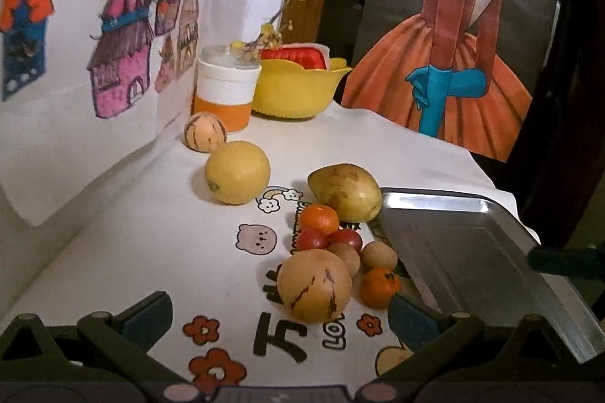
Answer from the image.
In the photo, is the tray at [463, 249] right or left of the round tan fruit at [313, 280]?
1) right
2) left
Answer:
1)
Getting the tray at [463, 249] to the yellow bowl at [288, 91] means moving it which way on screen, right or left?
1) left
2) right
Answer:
1)
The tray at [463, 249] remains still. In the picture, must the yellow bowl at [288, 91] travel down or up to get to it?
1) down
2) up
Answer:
1)
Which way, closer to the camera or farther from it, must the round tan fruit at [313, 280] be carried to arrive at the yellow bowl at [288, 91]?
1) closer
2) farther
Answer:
2)
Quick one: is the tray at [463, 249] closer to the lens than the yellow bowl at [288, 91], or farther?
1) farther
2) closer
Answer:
2)
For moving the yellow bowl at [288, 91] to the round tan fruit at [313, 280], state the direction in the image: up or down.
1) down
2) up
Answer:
1)
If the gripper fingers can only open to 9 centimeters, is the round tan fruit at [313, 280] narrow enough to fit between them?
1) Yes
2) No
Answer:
1)
